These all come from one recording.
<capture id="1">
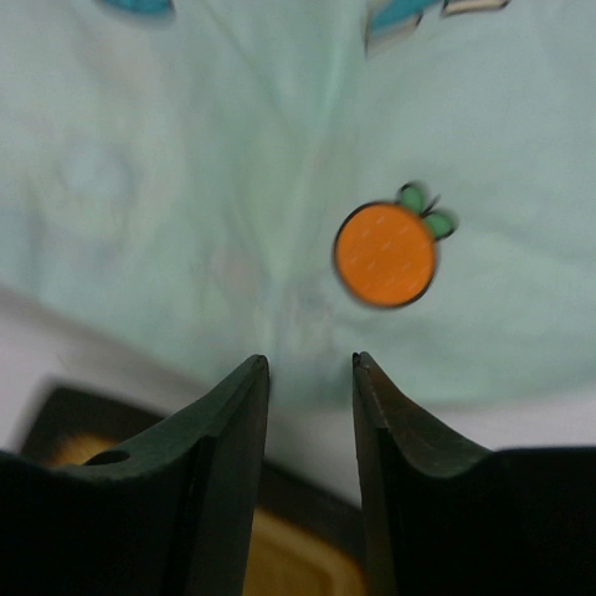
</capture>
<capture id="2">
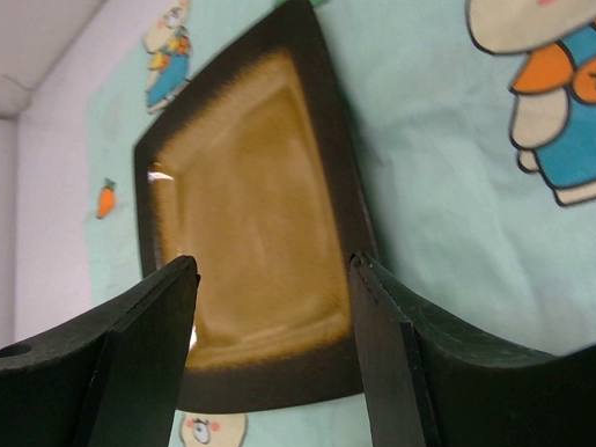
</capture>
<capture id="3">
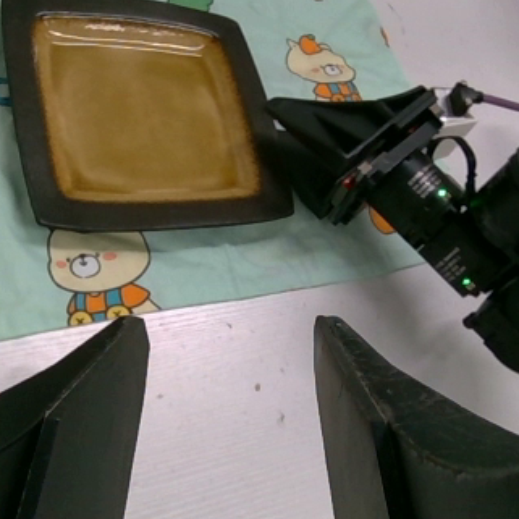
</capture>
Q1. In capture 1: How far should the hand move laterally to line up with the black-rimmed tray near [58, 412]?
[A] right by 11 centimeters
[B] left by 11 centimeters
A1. B

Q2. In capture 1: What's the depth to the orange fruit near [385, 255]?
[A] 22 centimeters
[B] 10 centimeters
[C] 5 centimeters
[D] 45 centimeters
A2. A

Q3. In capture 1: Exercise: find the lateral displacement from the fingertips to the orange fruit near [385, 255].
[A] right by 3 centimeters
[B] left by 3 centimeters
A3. A

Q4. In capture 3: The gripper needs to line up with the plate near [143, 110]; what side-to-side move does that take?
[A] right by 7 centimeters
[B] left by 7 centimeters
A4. B

